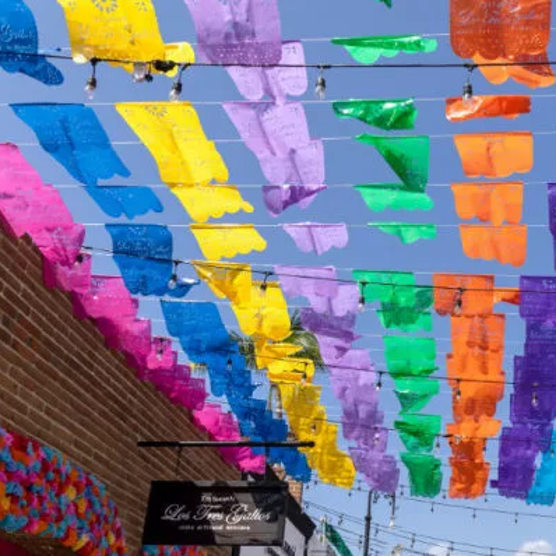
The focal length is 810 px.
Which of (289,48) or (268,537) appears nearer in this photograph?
(289,48)

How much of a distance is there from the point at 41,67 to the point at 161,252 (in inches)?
91.7

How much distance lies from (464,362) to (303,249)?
111 inches

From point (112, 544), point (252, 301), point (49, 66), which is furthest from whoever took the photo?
point (252, 301)

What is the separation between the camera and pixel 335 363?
30.5 feet

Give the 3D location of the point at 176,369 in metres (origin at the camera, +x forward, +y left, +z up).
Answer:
(8.18, 1.00, -0.93)

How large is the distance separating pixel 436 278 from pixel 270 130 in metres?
2.68

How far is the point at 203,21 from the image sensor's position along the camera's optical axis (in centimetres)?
530

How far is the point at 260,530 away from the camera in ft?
22.2

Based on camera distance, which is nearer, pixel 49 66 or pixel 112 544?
pixel 49 66

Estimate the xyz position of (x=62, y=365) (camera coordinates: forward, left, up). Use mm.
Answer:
(6309, 1630, -680)

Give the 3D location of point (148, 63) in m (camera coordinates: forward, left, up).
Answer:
(5.52, 0.82, 1.37)

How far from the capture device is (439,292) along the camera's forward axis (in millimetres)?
8086

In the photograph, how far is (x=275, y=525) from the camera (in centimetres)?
674

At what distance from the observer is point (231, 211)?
653 cm

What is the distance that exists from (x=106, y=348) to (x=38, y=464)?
1766mm

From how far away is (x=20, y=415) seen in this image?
18.5 feet

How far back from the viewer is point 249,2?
5182mm

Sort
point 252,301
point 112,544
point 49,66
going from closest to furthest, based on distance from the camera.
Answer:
point 49,66, point 112,544, point 252,301

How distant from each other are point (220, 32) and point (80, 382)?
9.70 feet

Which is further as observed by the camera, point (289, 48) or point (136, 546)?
point (136, 546)

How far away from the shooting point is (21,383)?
570 cm

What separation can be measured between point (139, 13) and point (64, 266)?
2019 millimetres
